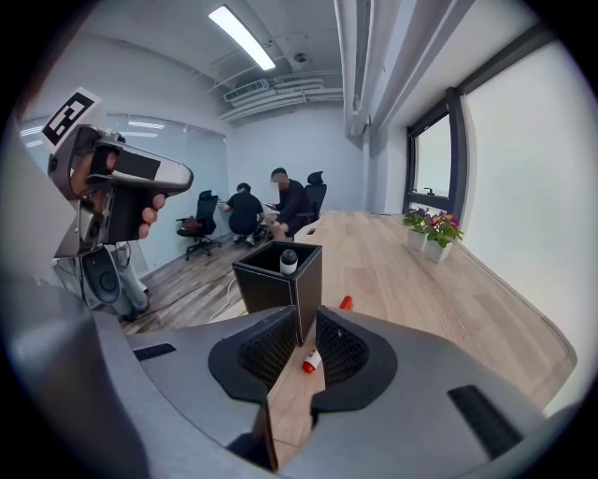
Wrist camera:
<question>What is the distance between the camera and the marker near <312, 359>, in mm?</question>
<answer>roughly 135 mm</answer>
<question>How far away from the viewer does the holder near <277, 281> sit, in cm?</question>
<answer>roughly 13.2 cm</answer>
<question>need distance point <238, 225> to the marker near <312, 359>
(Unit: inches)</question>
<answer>roughly 95.1 in</answer>
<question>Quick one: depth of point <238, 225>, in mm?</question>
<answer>roughly 2234 mm</answer>
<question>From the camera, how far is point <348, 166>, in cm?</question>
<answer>roughly 243.9 cm</answer>
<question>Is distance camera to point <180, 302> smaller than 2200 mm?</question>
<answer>yes</answer>
